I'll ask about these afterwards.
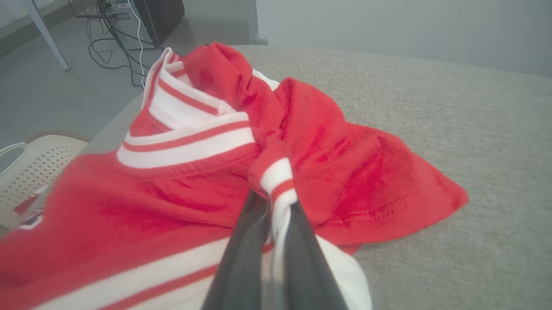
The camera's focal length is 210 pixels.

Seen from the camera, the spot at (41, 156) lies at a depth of 21.4 inches.
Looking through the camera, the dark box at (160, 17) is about 44.0 inches away.
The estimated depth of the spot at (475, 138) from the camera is 5.8 inches.
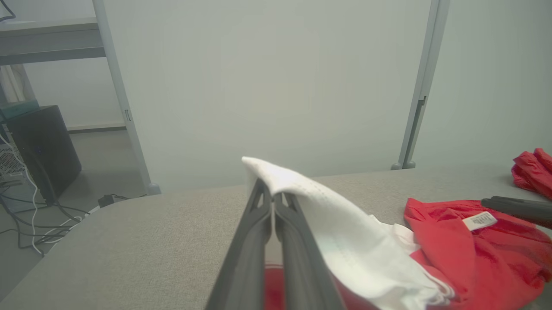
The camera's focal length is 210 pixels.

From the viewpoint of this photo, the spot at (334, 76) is 27.4 inches away.
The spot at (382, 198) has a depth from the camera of 15.7 inches.
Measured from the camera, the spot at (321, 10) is 24.1 inches away.
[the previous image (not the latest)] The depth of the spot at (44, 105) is 36.4 inches.
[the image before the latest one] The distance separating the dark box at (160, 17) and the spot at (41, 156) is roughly 38.0 inches.
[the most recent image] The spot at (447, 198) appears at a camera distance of 15.5 inches.
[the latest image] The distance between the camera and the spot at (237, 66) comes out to 25.2 inches.
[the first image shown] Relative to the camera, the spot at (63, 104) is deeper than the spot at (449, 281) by 32.3 inches.
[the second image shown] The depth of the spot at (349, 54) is 26.5 inches.
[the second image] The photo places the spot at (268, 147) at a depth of 30.1 inches.
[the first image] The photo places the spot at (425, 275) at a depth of 3.9 inches.
